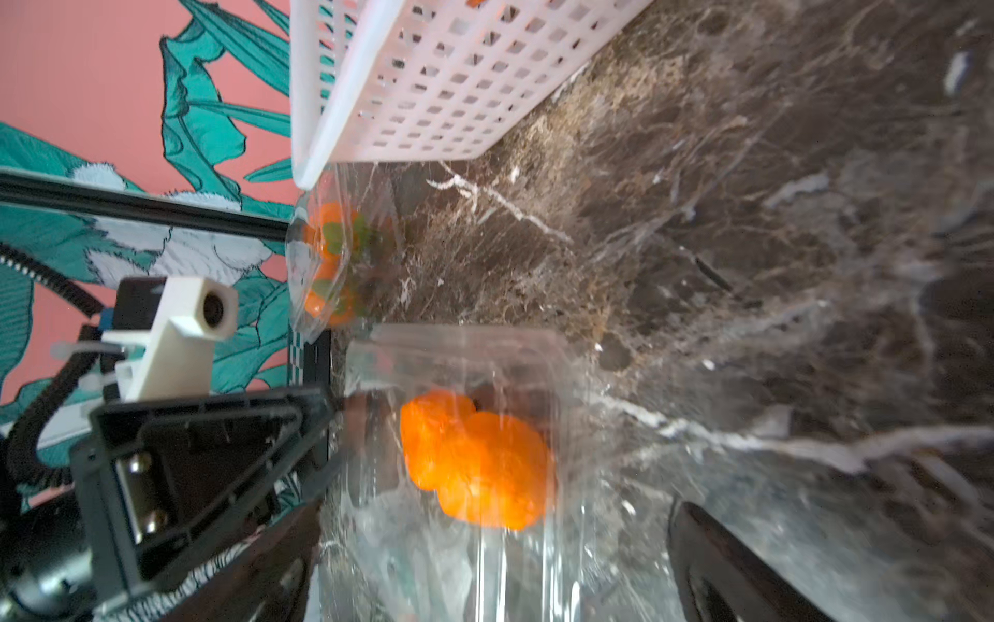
In image space, the end effector points at the white perforated basket @ 422,76 after moving up.
Ignoring sideways offset, the white perforated basket @ 422,76 is ahead of the fingertips along the gripper's pointing direction by 10 centimetres.
Getting the TCP in line with the container @ 419,560 takes 6 centimetres to the left and 21 centimetres down.
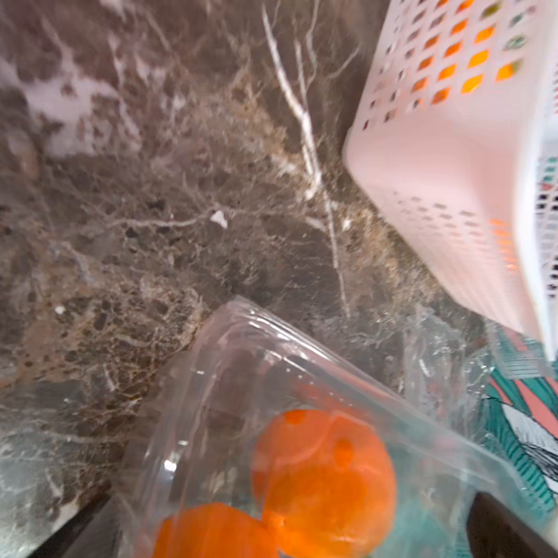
In image space, the end effector points at the white basket @ 482,129 after moving up.
Ignoring sideways offset, the container @ 255,371 is ahead of the fingertips along the gripper's pointing direction by 9 centimetres.
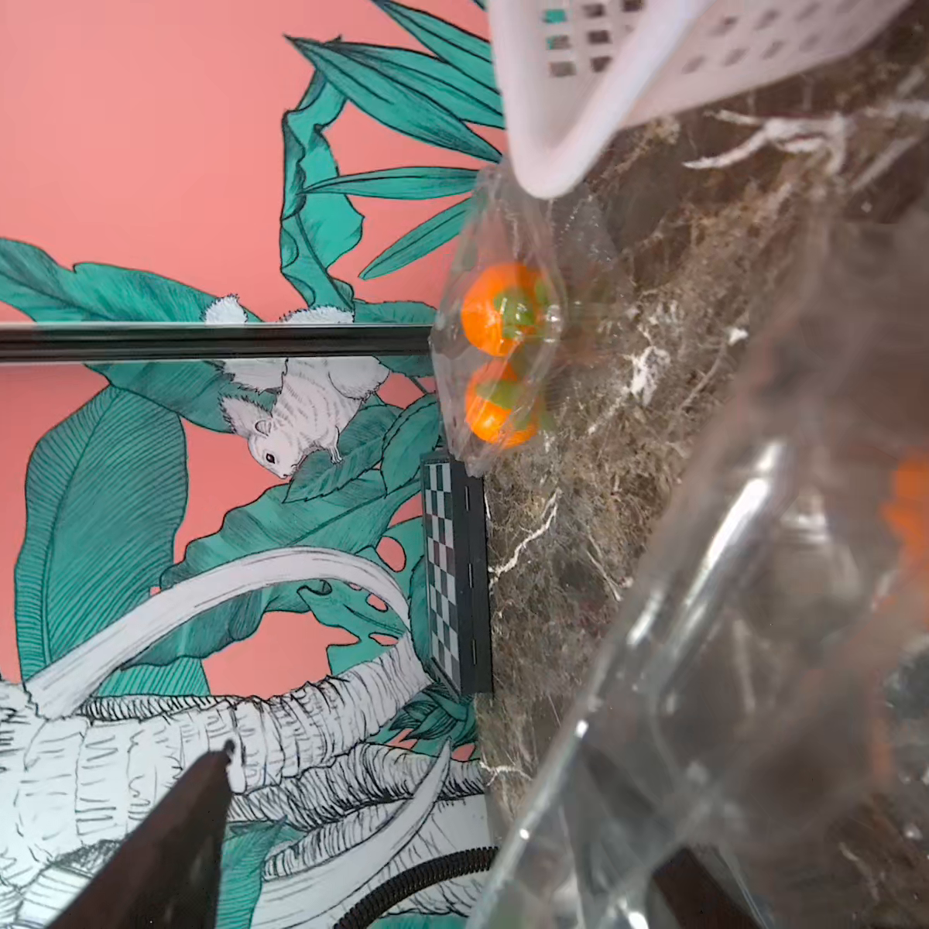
In image space, the end effector points at the orange @ 508,292 after moving up.
Ignoring sideways offset, the white basket @ 581,72 is ahead of the fingertips along the gripper's pointing direction by 16 centimetres.
